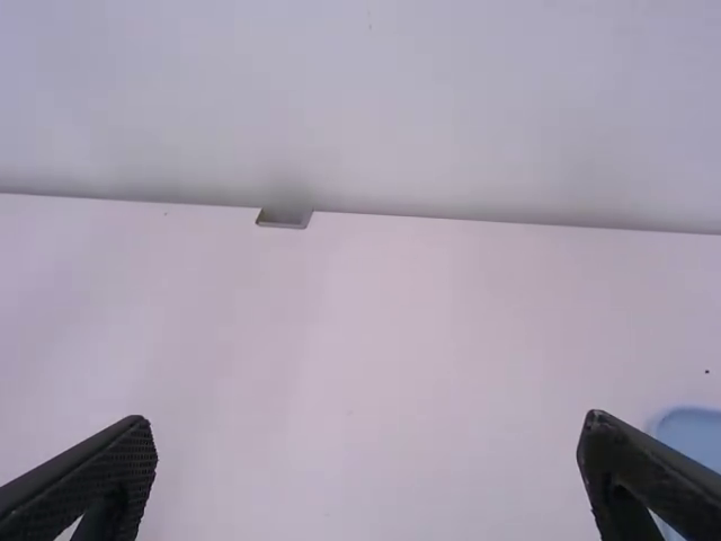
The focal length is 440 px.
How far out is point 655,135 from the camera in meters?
0.40

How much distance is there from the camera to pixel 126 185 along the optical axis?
0.59 meters

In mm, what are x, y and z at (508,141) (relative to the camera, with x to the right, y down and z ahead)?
(144, -132, 433)

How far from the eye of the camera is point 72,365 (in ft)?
1.36

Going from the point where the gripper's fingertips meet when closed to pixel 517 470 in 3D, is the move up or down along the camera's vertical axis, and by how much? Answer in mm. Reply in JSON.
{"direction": "down", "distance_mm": 107}

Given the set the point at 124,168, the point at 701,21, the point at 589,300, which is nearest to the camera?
the point at 701,21

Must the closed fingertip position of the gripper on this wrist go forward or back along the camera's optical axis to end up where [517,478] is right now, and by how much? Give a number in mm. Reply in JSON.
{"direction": "forward", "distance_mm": 221}

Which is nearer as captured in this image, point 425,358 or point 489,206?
point 425,358

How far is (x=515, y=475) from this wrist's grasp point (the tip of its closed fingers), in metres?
0.27

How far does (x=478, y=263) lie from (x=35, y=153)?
0.58 metres

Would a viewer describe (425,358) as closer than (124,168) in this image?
Yes

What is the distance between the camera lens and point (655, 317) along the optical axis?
1.278 ft

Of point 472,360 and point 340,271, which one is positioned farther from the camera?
point 340,271

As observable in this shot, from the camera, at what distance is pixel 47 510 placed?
0.07 m

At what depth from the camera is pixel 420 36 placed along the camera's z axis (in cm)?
37.5

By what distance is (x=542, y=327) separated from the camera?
395mm

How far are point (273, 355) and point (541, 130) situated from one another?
1.077 ft

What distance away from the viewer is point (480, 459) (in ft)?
1.07

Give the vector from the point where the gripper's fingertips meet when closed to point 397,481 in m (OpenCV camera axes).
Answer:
(0.025, 0.116, 0.227)

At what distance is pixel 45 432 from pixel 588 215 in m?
0.56

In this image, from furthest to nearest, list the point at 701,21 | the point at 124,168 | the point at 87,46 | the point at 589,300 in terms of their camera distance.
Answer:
the point at 124,168 → the point at 87,46 → the point at 589,300 → the point at 701,21

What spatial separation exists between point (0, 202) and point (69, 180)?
0.10 m

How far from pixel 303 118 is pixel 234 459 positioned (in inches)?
13.00

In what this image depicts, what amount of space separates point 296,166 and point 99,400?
1.015 ft

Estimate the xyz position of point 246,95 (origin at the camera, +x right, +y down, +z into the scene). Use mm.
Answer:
(-119, -185, 451)

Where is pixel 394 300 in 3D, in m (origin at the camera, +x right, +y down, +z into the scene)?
(0.032, 0.024, 0.430)

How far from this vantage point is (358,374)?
38.2cm
